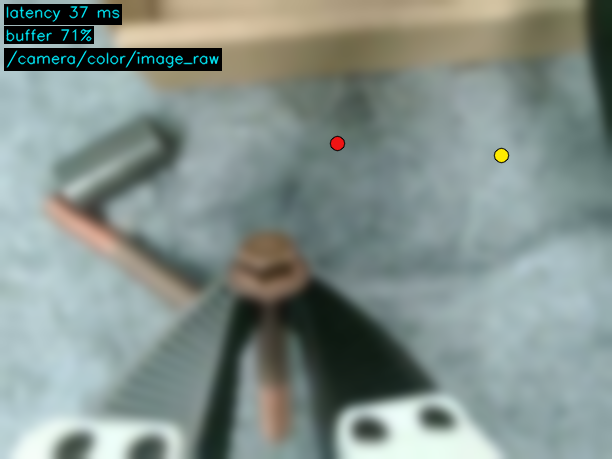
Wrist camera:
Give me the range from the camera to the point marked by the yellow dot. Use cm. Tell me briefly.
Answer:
About 14.4 cm.
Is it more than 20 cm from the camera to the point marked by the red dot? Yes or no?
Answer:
no
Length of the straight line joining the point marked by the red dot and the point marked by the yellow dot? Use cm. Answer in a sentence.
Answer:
They're about 5.5 cm apart.
